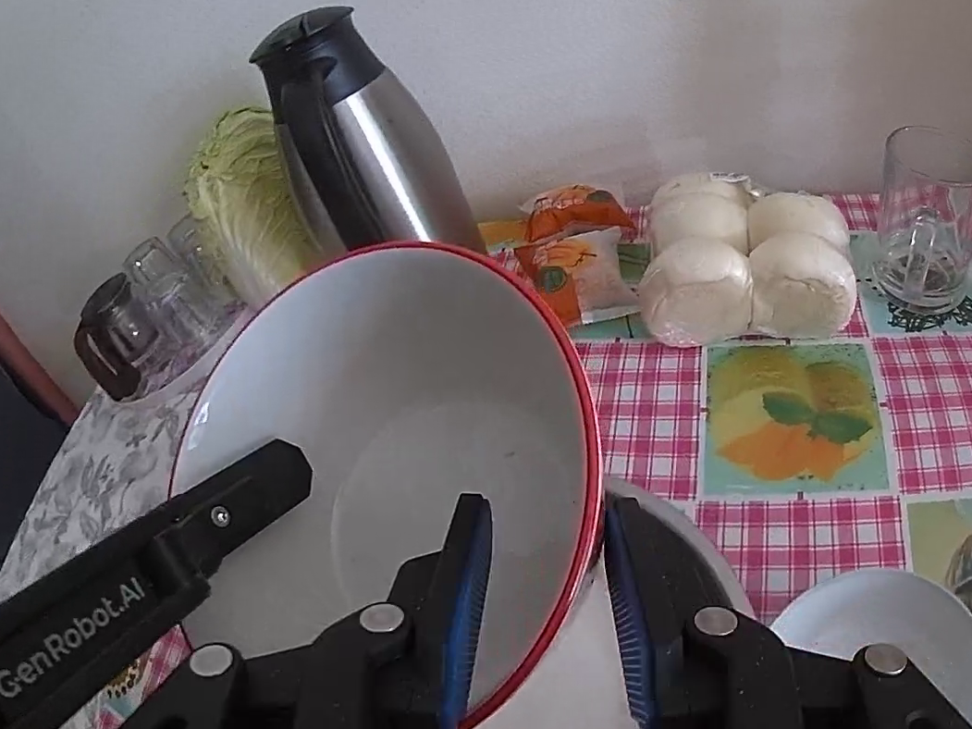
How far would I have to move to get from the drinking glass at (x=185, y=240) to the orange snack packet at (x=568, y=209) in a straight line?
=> approx. 46.1 cm
